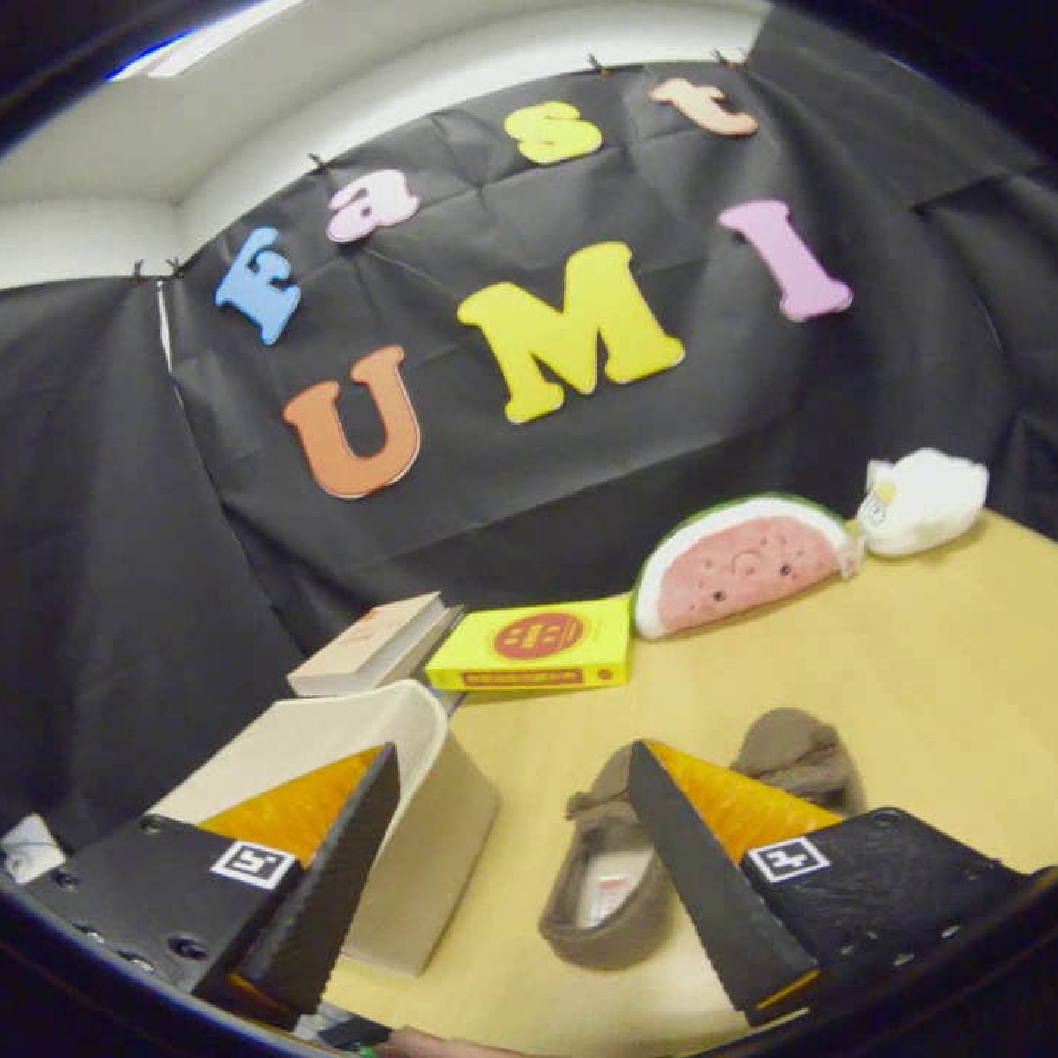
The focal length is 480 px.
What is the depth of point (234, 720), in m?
0.866
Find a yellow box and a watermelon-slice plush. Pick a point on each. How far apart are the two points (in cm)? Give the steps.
Yellow box: at (535, 648), depth ~ 58.0 cm
Watermelon-slice plush: at (764, 545), depth ~ 53.3 cm
Gap across the image ~ 31.9 cm
Depth gap = 58.0 - 53.3 = 4.7 cm
Distance = sqrt(gap across the image**2 + depth gap**2) = sqrt(31.9**2 + 4.7**2) = 32.2 cm
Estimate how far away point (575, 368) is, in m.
0.827
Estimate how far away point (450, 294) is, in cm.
83.0
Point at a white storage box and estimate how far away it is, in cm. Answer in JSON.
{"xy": [307, 732], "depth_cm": 37.7}
